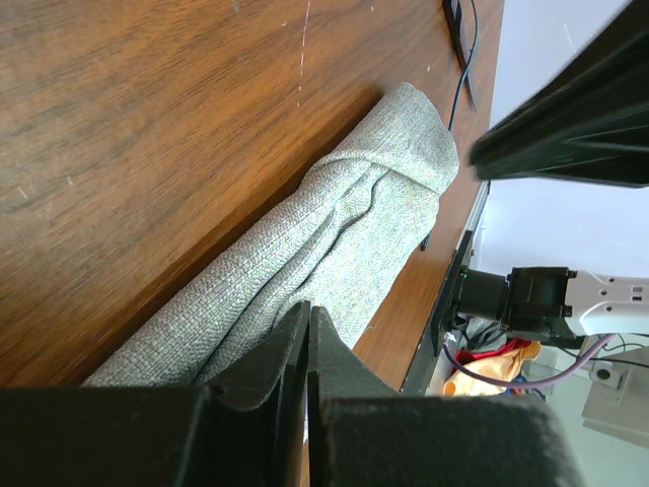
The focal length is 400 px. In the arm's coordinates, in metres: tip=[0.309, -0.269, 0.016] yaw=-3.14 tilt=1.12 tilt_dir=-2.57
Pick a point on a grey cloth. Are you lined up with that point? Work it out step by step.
Grey cloth: pixel (332, 248)
Spot straight below the gripper: (283, 304)
Error right in the image ≈ 0.011 m
Error up in the image ≈ 0.023 m
Image right, in the arm's axes = (cos(yaw), sin(yaw)) = (cos(-3.14), sin(-3.14)) = (-1.000, -0.002)
Image up, in the arm's axes = (-sin(yaw), cos(yaw)) = (0.002, -1.000)
Move = error right * image right + error up * image up = 0.011 * (-1.000, -0.002) + 0.023 * (0.002, -1.000) = (-0.011, -0.023) m
Goal = tip + move = (0.309, -0.269) + (-0.011, -0.023) = (0.298, -0.292) m
Distance to move = sqrt((-0.011)^2 + (-0.023)^2) = 0.025 m
Lined up (within 0.02 m)? 0.025 >= 0.02, so no
